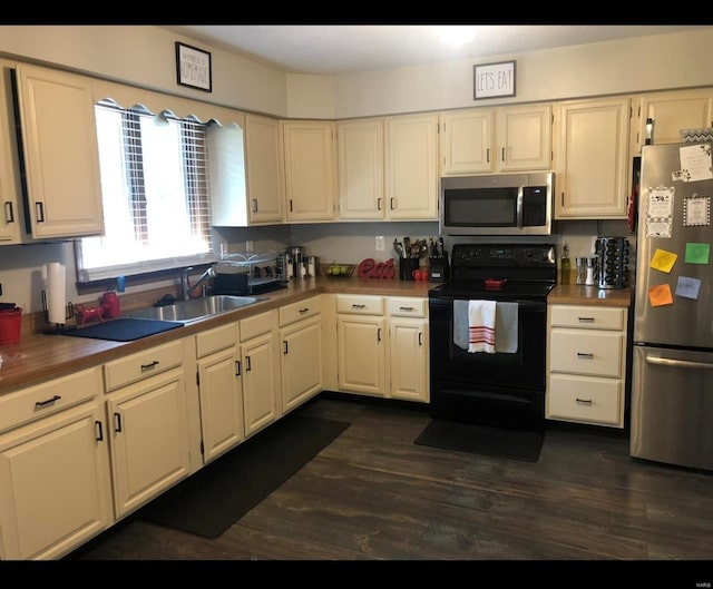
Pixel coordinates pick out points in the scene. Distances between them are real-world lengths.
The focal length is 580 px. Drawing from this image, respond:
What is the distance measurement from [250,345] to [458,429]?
142 centimetres

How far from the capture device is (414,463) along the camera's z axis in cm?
320

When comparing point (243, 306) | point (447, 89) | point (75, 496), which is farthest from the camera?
point (447, 89)

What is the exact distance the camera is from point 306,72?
409 cm

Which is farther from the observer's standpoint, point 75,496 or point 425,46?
point 425,46

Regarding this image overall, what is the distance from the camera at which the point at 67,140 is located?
2557 millimetres

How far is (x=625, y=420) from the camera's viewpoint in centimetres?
339

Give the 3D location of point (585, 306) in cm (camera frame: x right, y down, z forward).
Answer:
(133, 7, 336)

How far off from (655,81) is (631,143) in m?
0.36

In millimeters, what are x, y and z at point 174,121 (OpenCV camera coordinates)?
(-1133, -1074, 3592)

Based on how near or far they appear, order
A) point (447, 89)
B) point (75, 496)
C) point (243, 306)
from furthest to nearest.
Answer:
point (447, 89), point (243, 306), point (75, 496)

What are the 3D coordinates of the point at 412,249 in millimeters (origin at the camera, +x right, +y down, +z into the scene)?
(420, -333, 4312)

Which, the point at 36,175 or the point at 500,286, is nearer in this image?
the point at 36,175

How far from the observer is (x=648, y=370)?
3.05 meters

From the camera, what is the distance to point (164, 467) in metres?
2.70

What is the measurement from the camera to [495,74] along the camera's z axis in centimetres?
371

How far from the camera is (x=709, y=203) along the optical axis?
9.27 feet

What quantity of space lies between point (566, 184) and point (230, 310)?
7.32 feet

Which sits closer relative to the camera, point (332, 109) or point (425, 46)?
point (425, 46)

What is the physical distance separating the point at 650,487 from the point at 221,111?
10.5ft

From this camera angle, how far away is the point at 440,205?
3.96 m

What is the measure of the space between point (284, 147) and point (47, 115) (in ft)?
6.32

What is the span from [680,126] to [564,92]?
69 centimetres
